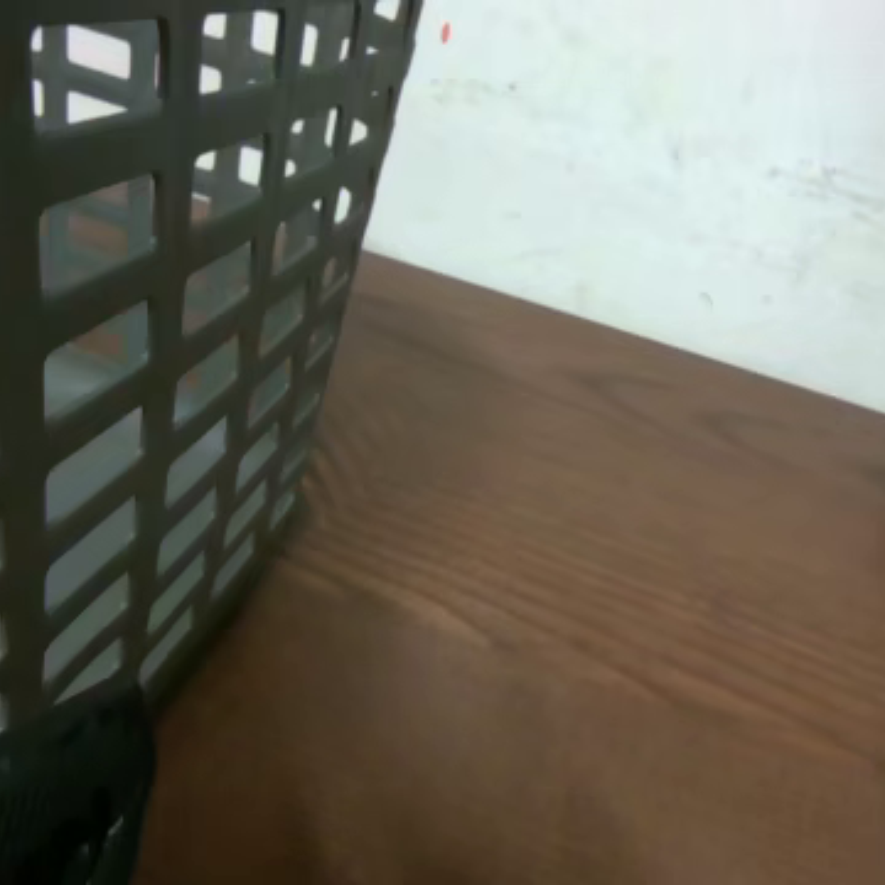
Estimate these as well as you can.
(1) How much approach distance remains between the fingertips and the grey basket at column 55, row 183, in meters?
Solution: 0.041 meters.
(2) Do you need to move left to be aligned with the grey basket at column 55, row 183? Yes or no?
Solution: Yes.
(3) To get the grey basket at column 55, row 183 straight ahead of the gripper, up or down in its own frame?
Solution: Up.
